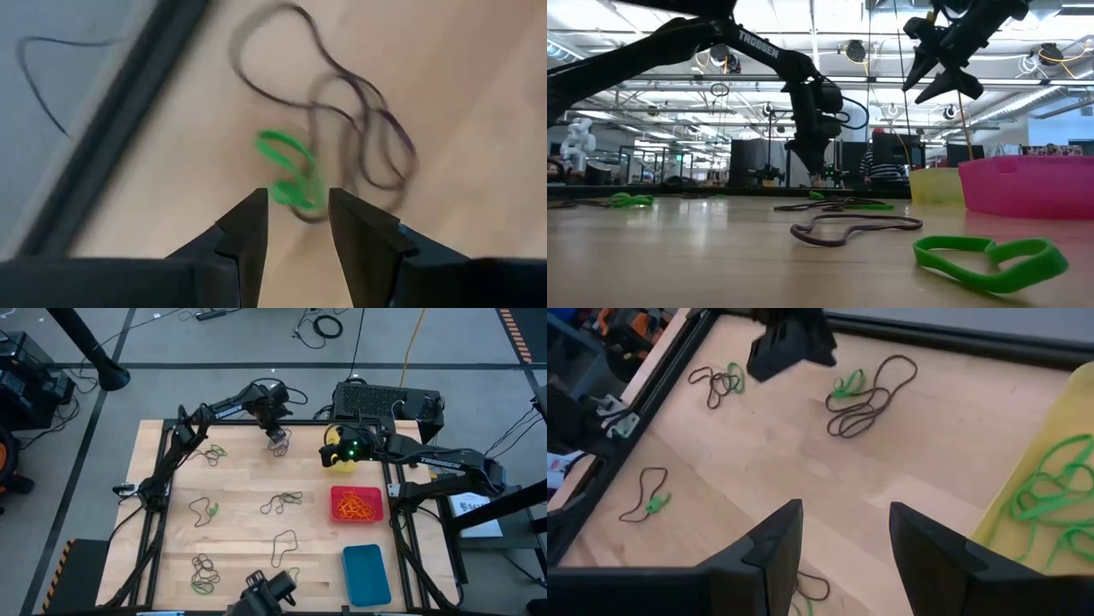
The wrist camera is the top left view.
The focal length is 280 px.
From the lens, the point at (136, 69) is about 5.3 inches away.
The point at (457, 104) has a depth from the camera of 6.5 inches.
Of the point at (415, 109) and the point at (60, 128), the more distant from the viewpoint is the point at (415, 109).
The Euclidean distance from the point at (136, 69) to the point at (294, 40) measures 3.3 inches.
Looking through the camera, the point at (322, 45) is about 6.0 inches away.
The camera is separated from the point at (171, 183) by 6.2 inches.
